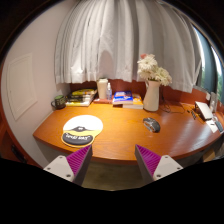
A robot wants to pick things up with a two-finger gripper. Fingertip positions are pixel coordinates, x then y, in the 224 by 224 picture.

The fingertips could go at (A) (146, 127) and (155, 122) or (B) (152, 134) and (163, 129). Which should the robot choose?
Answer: A

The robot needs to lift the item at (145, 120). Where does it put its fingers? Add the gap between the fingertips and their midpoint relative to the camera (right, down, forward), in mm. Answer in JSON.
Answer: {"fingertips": [[150, 131], [160, 126]], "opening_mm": 87, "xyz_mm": [234, 93, 421]}

